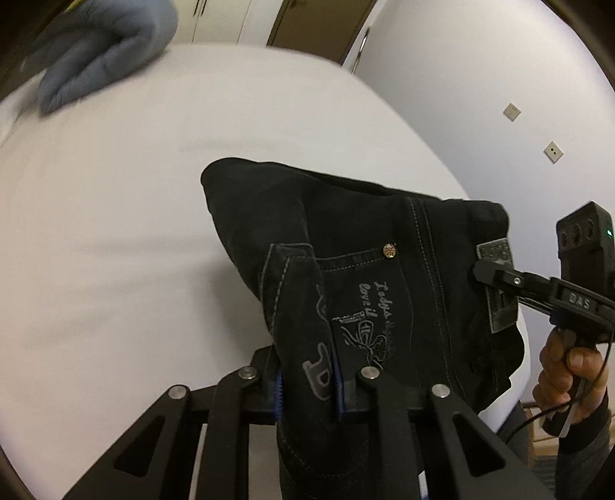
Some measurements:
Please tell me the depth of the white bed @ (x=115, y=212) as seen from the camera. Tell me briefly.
20.3 cm or so.
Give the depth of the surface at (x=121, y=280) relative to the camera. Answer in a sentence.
It's about 17.6 cm away.
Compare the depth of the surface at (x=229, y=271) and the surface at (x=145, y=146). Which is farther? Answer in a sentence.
The surface at (x=145, y=146) is the more distant one.
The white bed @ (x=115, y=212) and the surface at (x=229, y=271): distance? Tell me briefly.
Close to 16.2 cm.
